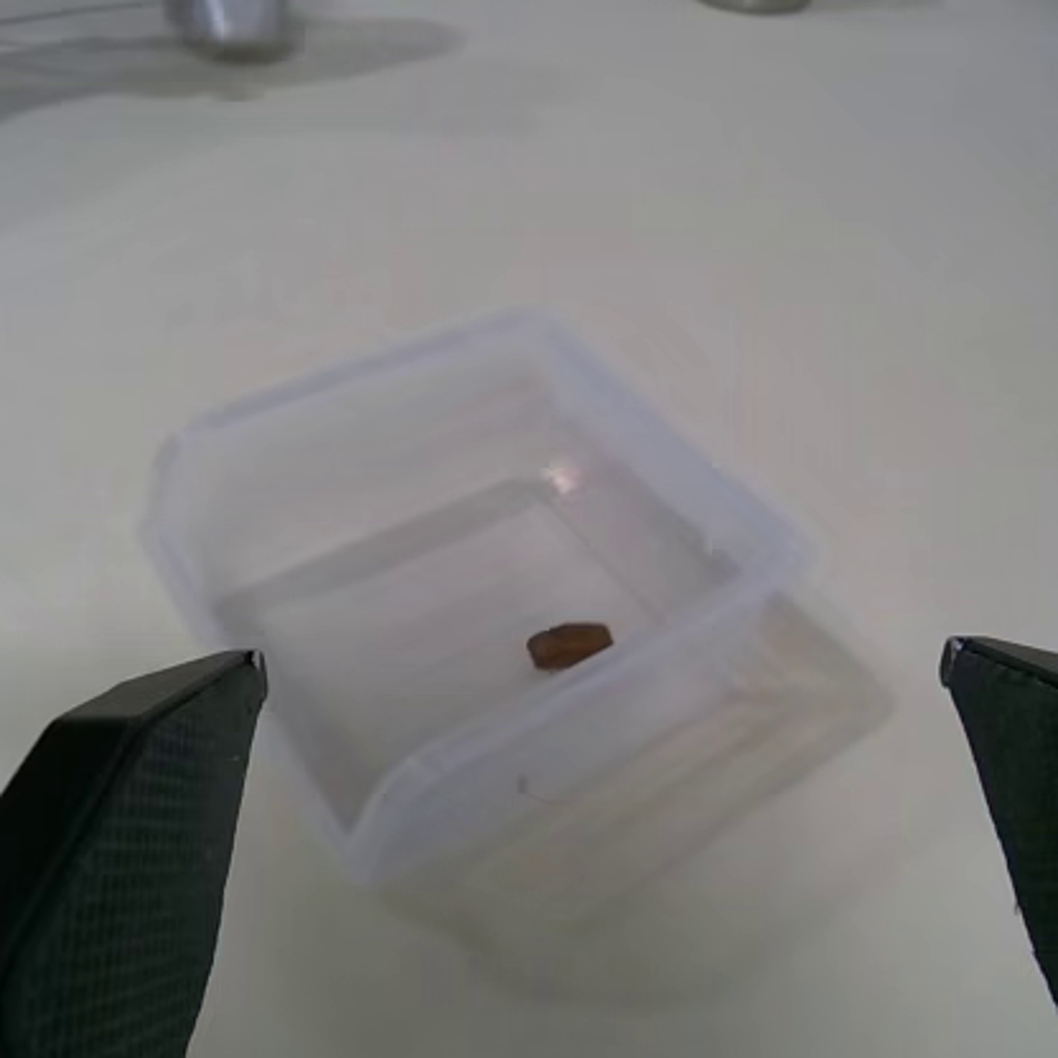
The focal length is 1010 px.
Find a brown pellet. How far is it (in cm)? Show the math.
Position in the image: (568, 642)
Edges: (533, 660), (604, 625)
Span in pixels = sqrt((604 - 533)^2 + (660 - 625)^2) = 79 px
Real span ≈ 1.8 cm
Distance = focal length * real span / span in pixels = 1010 * 1.8 / 79 = 23.0 cm
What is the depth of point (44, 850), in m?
0.063
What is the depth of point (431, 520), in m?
0.261
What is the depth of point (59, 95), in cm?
41.5
